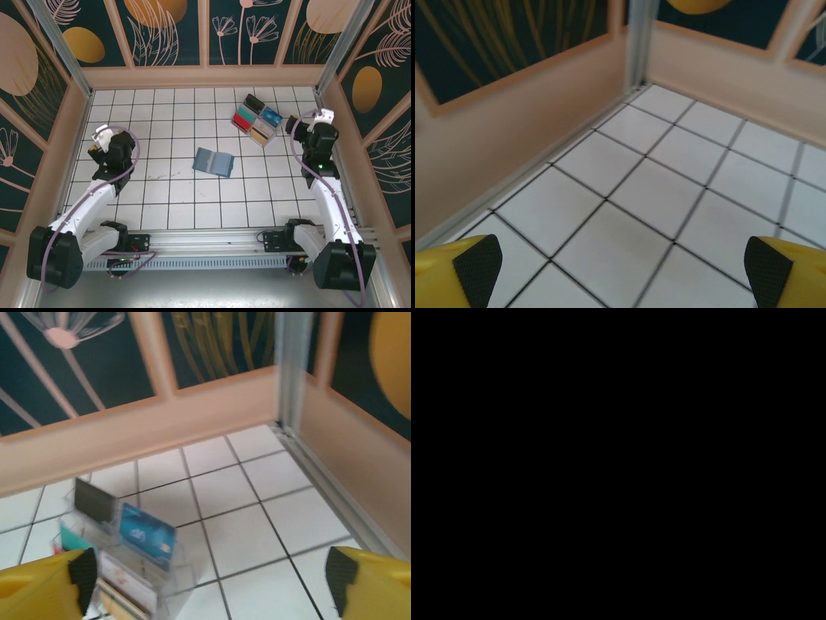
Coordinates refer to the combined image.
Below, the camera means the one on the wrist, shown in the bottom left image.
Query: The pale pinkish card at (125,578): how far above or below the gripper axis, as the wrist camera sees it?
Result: down: 16.5 centimetres
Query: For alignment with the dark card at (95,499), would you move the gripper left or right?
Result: left
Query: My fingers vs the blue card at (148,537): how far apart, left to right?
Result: left: 6.9 centimetres
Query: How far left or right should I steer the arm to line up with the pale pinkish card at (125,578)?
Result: left: 9.2 centimetres
